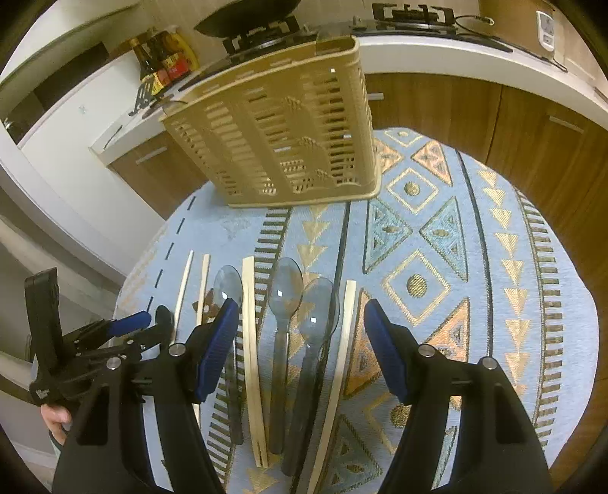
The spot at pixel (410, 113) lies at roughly 0.32 m from the camera.
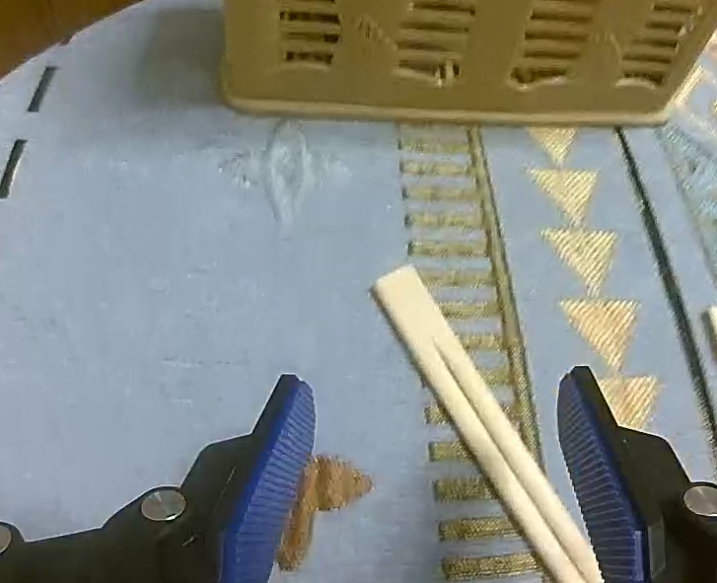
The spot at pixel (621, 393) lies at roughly 0.17 m from the camera.
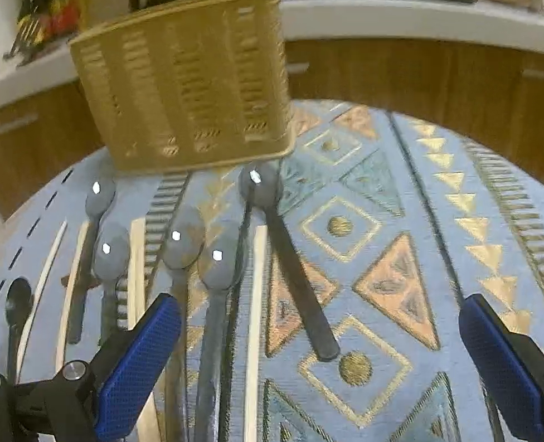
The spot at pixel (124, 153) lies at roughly 0.30 m from the camera.
